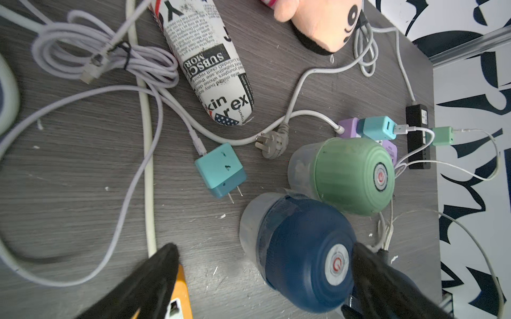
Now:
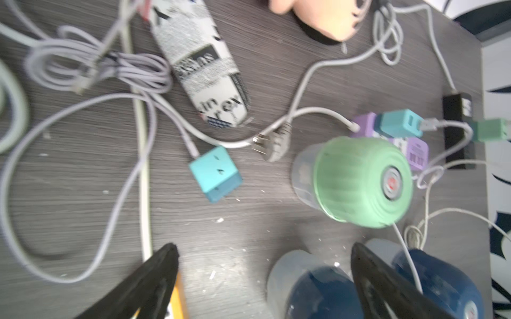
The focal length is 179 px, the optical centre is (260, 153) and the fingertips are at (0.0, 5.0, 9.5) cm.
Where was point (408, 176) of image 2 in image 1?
[392, 171]
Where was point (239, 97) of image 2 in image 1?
[246, 97]
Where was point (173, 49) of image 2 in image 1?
[185, 45]
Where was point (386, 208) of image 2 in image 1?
[377, 198]
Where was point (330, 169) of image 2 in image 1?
[329, 165]
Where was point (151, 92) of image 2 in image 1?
[158, 87]
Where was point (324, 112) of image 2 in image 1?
[315, 115]
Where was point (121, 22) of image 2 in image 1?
[137, 12]
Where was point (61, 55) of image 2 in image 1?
[65, 42]
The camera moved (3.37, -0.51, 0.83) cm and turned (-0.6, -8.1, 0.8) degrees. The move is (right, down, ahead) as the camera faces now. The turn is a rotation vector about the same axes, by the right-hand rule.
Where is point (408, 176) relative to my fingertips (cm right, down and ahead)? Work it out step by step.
In image 1: (392, 171)
Lens distortion: small
With the camera's turn undone = (392, 171) rotated by (0.6, 8.1, -0.8) degrees = (436, 169)
Shift in x = 436 - 408 = 28 px
Pixels from centre = 436 - 260 = 176 px
Depth = (focal length × move right - pixels from centre × move ahead) / shift = (179 × 3.37 - 176 × 0.83) / 28 = (603.23 - 146.08) / 28 = 457.15 / 28 = 16.3 cm
Right of the camera = (x - centre x) × depth / focal length = (408 - 260) × 16.3 / 179 = 13.5 cm
Down from the camera = (y - centre y) × depth / focal length = (176 - 153) × 16.3 / 179 = 2.1 cm
Offset = (right, down, depth) - fingertips = (13.5, 2.1, 16.3) - (0.0, 5.0, 9.5) = (13.5, -2.9, 6.8) cm
Would closing now pinch that exact spot? no
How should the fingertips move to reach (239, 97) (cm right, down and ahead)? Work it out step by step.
In image 1: (246, 97)
Lens distortion: small
With the camera's turn undone = (246, 97) rotated by (0.6, 8.1, -0.8) degrees = (271, 95)
Shift in x = 271 - 239 = 32 px
Pixels from centre = 271 - 260 = 11 px
Depth = (focal length × move right - pixels from centre × move ahead) / shift = (179 × 3.37 - 11 × 0.83) / 32 = (603.23 - 9.13) / 32 = 594.1 / 32 = 18.6 cm
Right of the camera ≈ -2.2 cm
Down from the camera ≈ -5.5 cm
Offset = (right, down, depth) - fingertips = (-2.2, -5.5, 18.6) - (0.0, 5.0, 9.5) = (-2.2, -10.5, 9.1) cm
Would closing now pinch that exact spot? no
